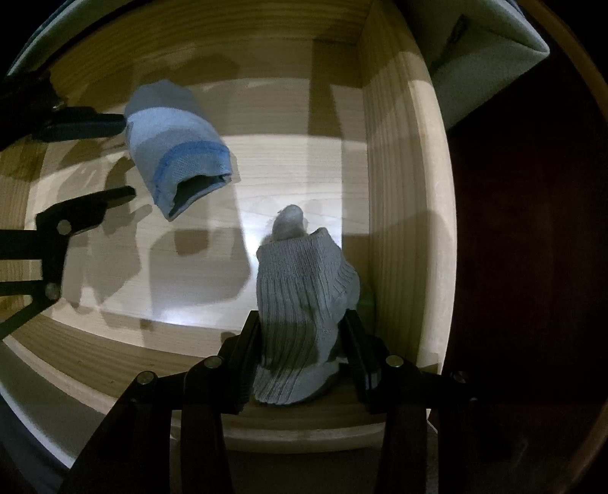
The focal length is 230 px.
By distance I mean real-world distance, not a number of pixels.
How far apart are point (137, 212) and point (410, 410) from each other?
0.596ft

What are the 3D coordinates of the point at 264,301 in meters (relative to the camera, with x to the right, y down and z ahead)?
(-0.017, 0.018, 0.096)

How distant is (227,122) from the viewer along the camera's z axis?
5.30 inches

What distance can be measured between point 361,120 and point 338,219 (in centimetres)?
7.6

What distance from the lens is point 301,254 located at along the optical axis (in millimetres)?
97

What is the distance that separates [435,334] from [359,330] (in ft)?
0.10

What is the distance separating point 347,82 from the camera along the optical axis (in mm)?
140

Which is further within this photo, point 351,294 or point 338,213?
point 338,213

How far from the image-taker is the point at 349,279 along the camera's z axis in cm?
10.3

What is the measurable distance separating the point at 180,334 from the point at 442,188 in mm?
170

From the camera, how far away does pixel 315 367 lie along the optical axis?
9.1 centimetres

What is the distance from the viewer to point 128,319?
0.13 meters

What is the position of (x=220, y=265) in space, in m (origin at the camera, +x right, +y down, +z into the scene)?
(-0.052, 0.005, 0.139)

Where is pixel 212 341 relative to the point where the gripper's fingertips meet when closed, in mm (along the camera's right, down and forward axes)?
(-62, 19, 11)

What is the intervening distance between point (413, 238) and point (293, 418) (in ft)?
0.30

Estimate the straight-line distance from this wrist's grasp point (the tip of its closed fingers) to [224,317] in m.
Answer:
0.05

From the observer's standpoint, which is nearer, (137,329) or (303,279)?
(303,279)

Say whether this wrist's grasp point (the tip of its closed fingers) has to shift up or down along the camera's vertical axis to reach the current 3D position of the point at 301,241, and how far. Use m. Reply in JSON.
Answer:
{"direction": "up", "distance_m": 0.043}

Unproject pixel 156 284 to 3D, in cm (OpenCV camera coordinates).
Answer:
(-10.0, 1.8, 13.5)

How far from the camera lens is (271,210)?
0.459 ft

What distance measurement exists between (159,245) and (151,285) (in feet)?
0.09

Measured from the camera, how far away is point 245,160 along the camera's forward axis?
0.14m

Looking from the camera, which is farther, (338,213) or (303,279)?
(338,213)

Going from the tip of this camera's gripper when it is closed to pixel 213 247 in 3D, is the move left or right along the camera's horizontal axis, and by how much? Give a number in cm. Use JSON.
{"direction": "left", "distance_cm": 5.8}

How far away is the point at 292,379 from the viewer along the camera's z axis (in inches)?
3.50
